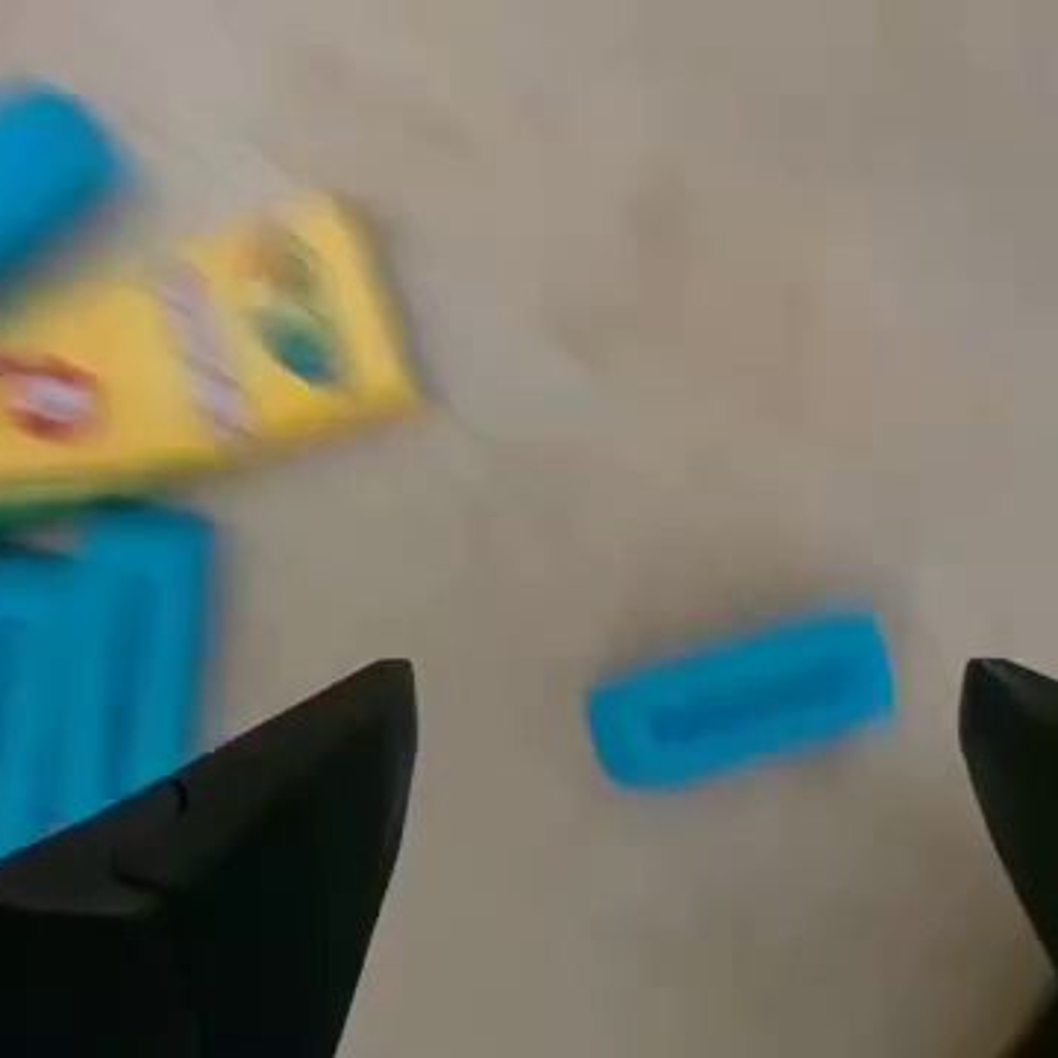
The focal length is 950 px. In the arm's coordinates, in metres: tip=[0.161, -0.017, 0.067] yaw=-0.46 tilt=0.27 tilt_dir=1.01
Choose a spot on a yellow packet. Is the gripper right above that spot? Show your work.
Yellow packet: pixel (133, 368)
Where the gripper would land: (639, 587)
Offset right in the picture ~ -0.092 m
Offset up in the picture ~ 0.041 m
Picture right, in the arm's axes = (cos(yaw), sin(yaw)) = (cos(-0.46), sin(-0.46)) = (0.896, -0.444)
Picture up, in the arm's axes = (-sin(yaw), cos(yaw)) = (0.444, 0.896)
Move = offset right * picture right + offset up * picture up = -0.092 * (0.896, -0.444) + 0.041 * (0.444, 0.896) = (-0.064, 0.078) m
Target = tip + move = (0.161, -0.017) + (-0.064, 0.078) = (0.097, 0.061) m
Length of the move = sqrt((-0.064)**2 + 0.078**2) = 0.101 m
Lined up (within 0.02 m)? 0.101 >= 0.02, so no
